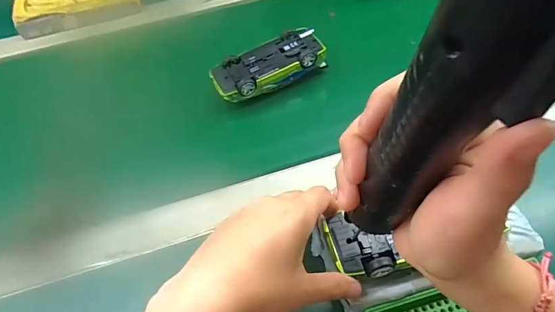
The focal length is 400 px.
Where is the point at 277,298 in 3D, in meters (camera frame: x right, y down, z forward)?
(0.000, 0.083, 0.232)

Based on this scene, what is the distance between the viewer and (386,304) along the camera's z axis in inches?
11.37

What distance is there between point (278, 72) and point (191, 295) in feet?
0.94

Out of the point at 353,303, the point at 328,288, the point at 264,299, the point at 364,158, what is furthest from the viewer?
the point at 353,303

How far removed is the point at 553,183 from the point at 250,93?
1.029 ft

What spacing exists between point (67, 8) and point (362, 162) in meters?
0.53

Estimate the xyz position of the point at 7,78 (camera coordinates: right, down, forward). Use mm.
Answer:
(-376, -108, 555)

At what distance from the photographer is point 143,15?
22.45 inches

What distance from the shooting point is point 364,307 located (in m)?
0.29

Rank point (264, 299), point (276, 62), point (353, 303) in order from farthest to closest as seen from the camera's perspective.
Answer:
point (276, 62) → point (353, 303) → point (264, 299)

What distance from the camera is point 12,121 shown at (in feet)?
1.85

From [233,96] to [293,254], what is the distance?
0.23 m

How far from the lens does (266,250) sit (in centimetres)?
23.4

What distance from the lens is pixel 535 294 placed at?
0.19 metres

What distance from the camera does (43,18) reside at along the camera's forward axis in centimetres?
54.3

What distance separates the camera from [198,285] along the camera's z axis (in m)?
0.22

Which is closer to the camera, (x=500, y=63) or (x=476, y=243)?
(x=500, y=63)

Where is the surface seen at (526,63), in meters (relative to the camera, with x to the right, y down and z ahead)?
(0.070, -0.026, 0.112)

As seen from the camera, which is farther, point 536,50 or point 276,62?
point 276,62

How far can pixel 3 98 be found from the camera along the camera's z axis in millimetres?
560

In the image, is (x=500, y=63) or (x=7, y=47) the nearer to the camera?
(x=500, y=63)

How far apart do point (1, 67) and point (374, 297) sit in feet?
1.85
